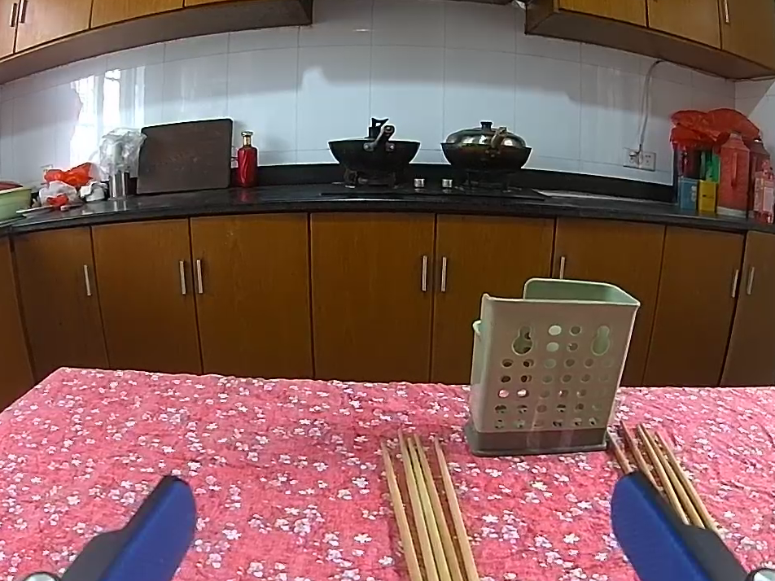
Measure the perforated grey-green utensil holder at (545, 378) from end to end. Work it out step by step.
Actual size ≈ 15.7 cm
Edge pixels: (546, 453), (559, 279)
Size in pixels = sqrt((559 - 546)^2 + (453 - 279)^2) = 174 px
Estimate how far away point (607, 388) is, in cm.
41.1
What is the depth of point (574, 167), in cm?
196.6
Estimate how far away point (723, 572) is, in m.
0.069
